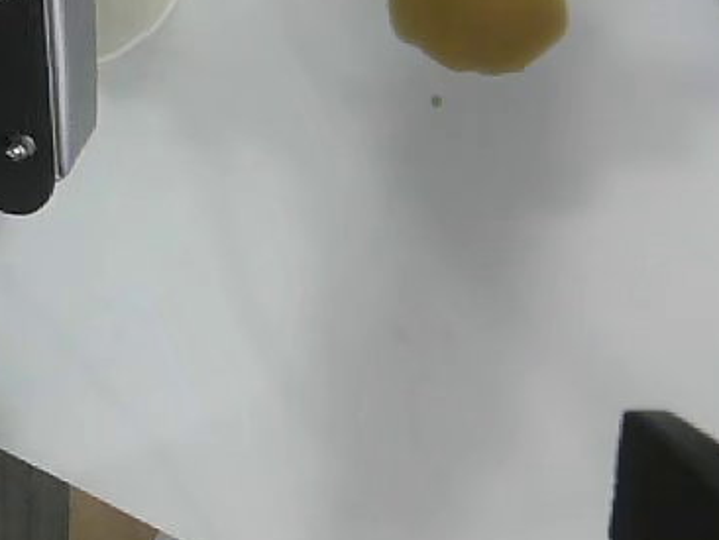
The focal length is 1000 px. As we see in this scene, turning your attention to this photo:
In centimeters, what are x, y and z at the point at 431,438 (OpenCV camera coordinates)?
(2.5, 6.0, 36.3)

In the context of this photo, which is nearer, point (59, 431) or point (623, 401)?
point (623, 401)

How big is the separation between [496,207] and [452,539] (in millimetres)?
119

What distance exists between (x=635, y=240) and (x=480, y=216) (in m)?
0.051

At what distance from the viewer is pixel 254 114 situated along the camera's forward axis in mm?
381

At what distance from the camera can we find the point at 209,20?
1.262ft

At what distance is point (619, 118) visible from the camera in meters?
0.316

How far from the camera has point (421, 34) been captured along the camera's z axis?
1.125ft

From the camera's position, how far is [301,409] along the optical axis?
388 mm

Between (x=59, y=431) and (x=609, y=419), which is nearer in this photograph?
(x=609, y=419)

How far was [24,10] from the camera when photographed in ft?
0.735

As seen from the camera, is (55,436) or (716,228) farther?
(55,436)

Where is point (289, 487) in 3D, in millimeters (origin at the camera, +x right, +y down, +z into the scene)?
(-27, 85, 395)

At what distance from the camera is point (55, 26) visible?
0.226m

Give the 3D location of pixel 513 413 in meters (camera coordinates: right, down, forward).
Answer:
(0.051, 0.048, 0.347)

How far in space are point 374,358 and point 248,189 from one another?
0.267 ft

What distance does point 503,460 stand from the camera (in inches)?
13.83

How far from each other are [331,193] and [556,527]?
0.138m

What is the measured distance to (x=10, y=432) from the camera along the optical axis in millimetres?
469

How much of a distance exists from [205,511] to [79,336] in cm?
9.5

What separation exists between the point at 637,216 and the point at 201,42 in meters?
0.178
